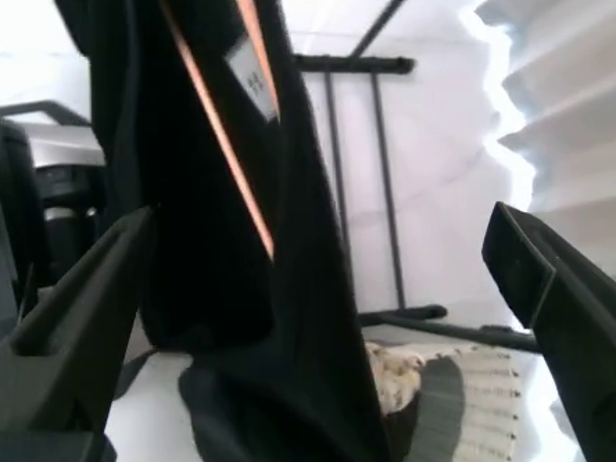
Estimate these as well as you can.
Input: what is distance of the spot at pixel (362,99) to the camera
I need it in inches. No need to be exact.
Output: 50 inches
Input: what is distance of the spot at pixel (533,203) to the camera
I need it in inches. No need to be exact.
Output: 51 inches
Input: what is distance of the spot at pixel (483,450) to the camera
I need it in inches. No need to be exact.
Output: 34 inches
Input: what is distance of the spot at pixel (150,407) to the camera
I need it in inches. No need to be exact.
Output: 41 inches
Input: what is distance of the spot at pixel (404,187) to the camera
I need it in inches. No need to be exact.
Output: 50 inches
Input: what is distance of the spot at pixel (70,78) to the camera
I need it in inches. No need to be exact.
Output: 41 inches
